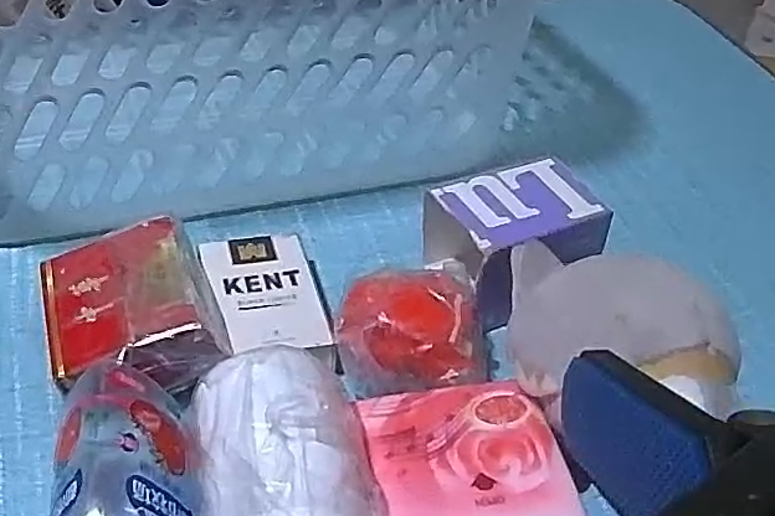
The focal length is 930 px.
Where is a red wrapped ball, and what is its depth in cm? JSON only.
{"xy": [407, 321], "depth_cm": 26.6}
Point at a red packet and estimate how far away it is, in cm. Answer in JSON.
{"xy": [116, 290], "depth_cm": 28.1}
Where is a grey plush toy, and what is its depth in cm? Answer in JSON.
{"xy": [629, 305], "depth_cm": 23.3}
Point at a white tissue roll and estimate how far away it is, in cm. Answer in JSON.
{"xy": [293, 479], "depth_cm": 20.4}
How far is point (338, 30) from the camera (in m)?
0.319
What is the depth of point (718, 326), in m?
0.233
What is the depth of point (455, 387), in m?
0.248
